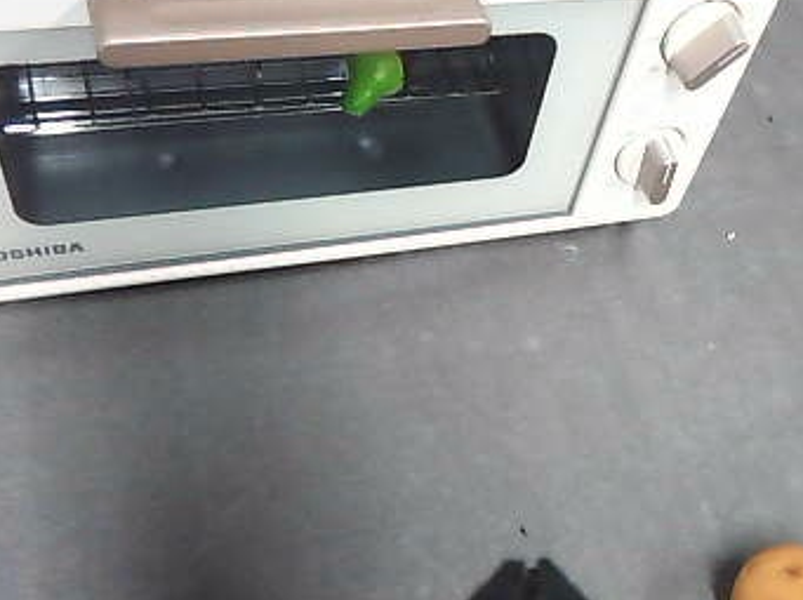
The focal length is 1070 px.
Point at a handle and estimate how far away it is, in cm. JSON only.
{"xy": [385, 15], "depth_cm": 37.8}
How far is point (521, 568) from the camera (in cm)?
13.3
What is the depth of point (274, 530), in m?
0.48
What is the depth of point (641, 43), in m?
0.46
